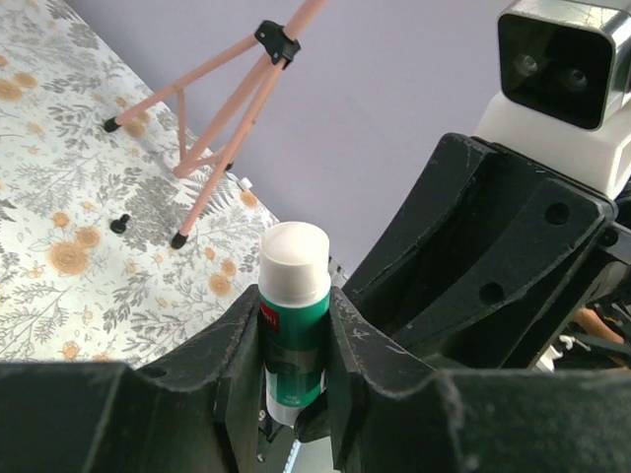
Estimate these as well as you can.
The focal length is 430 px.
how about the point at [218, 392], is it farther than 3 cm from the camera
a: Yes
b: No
a
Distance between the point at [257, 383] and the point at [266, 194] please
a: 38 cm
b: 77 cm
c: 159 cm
b
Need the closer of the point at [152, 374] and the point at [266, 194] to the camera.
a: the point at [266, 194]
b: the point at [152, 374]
b
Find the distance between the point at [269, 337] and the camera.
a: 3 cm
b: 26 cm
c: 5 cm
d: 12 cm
d
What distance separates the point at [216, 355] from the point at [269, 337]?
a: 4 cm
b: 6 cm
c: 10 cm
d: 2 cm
a
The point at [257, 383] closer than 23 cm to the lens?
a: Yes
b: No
a
